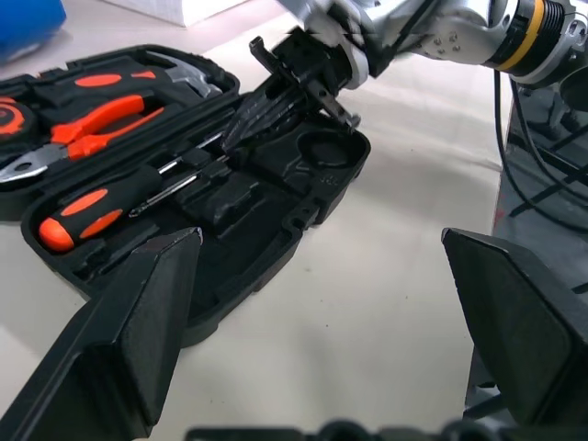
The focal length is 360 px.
Query: Tell me which of the spot at (58,64) and the spot at (227,391) is more distant from the lens.
Result: The spot at (58,64)
Query: Tell me which of the spot at (537,295) and the spot at (428,417) is more distant from the lens.
Result: The spot at (428,417)
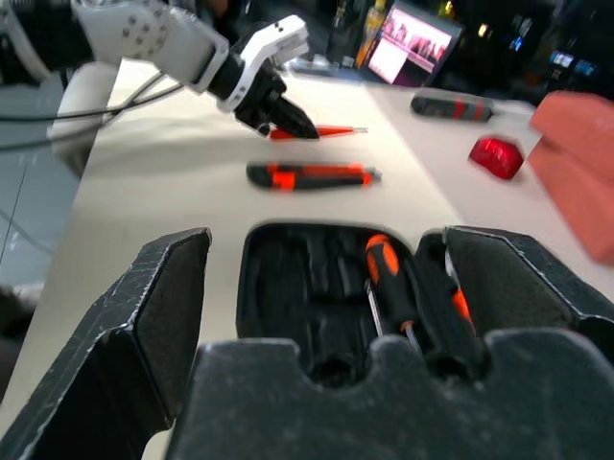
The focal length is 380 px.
Query: Tell me which of the spot at (257,267) and the spot at (382,73) is more distant from the lens.
Result: The spot at (382,73)
Query: Tell me which of the spot at (195,36) and the spot at (400,423) is more distant from the lens.
Result: The spot at (195,36)
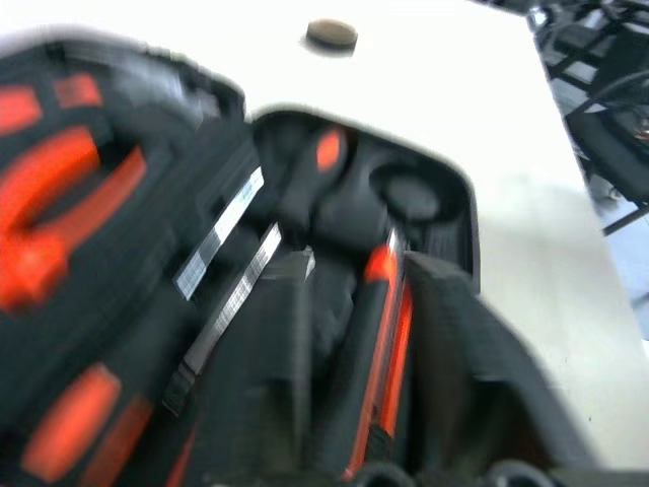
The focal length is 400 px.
Query: Tell me which of the spot at (122,318) and the spot at (596,274) is more distant from the lens.
Result: The spot at (596,274)
Query: Tell me which of the spot at (72,254) and the spot at (89,432) is more distant from the lens.
Result: The spot at (72,254)
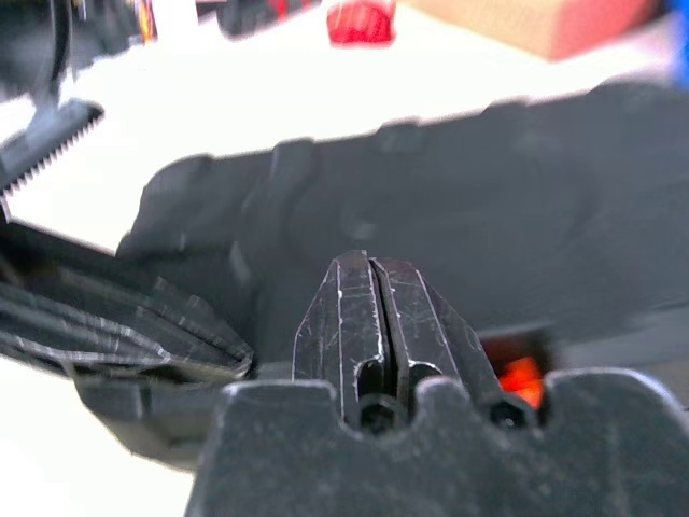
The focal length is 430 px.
Query: Tell me which of the spot at (106,349) and the spot at (388,142) is more distant from the lens.
Result: The spot at (388,142)
Query: Tell me which of the spot at (480,161) and the spot at (123,295) is more distant from the lens.
Result: The spot at (480,161)
